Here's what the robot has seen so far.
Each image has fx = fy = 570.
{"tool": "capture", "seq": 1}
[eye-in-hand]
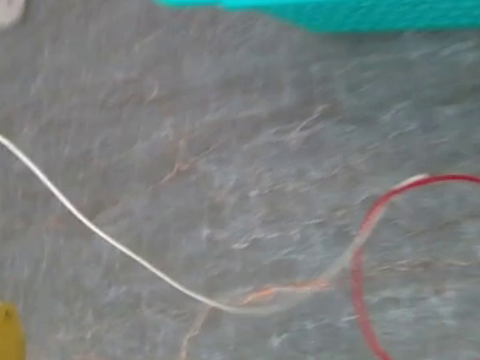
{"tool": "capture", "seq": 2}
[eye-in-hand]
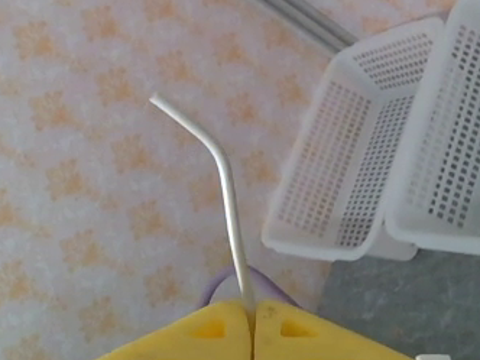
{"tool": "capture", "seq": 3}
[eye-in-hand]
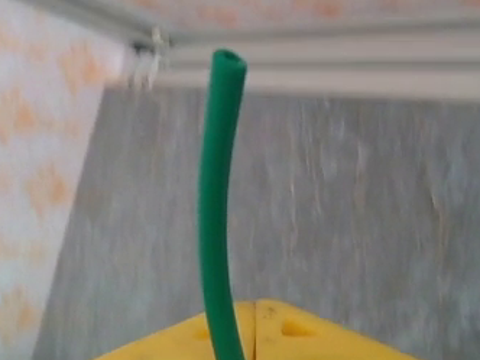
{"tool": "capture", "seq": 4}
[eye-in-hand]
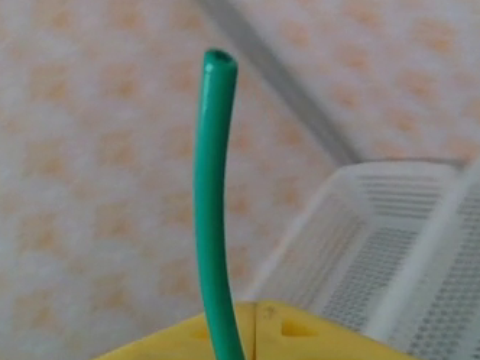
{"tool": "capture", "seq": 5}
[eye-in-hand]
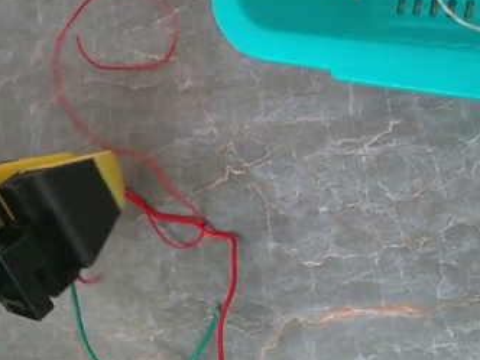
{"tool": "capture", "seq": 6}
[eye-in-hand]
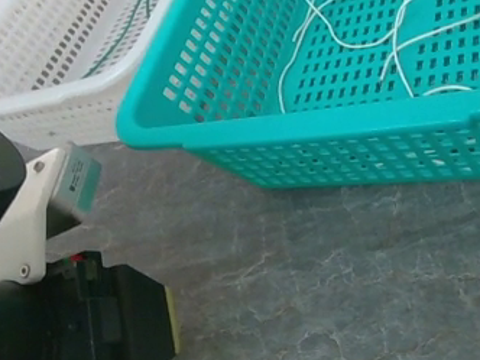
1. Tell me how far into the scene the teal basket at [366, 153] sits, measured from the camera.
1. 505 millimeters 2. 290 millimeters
2.
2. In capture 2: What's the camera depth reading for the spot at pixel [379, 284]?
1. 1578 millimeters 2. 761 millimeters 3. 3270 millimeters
2.
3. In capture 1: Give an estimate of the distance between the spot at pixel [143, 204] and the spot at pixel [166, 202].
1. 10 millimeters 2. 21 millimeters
2.
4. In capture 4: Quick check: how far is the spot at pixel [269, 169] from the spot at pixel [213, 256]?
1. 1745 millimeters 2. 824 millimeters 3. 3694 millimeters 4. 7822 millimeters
2.
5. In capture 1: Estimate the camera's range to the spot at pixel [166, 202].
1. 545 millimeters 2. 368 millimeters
2.
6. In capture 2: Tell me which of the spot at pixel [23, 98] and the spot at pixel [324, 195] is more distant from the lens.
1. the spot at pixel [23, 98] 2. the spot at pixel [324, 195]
2.
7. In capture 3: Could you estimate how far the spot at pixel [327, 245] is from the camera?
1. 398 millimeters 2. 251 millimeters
1.
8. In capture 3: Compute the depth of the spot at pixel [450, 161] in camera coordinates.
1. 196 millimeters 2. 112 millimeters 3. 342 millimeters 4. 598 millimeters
3.
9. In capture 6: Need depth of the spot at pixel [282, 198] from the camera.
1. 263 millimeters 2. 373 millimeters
2.
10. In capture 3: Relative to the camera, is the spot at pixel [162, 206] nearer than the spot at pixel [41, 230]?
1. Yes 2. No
1.
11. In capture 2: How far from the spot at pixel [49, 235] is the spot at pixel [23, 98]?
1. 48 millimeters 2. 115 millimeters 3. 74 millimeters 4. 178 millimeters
4.
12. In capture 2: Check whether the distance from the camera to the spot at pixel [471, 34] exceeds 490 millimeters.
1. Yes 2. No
1.
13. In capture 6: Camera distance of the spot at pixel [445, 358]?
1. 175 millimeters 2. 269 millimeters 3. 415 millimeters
2.
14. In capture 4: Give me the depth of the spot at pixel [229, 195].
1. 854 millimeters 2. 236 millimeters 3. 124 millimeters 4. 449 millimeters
1.
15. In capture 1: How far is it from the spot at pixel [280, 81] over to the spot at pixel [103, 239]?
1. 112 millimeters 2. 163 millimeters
2.
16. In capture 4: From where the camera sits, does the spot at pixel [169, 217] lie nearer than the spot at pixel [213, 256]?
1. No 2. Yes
1.
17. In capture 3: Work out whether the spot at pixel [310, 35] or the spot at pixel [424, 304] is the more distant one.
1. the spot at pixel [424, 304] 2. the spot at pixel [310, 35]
2.
